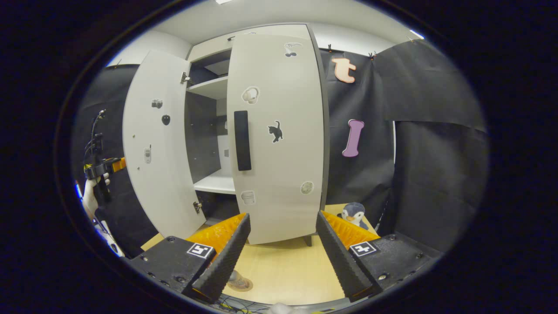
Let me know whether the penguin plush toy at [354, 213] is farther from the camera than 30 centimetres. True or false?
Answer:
True.
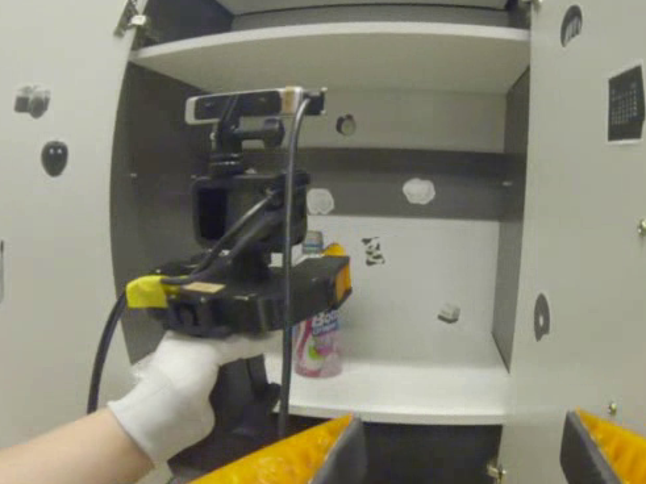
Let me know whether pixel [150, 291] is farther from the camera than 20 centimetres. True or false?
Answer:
True.
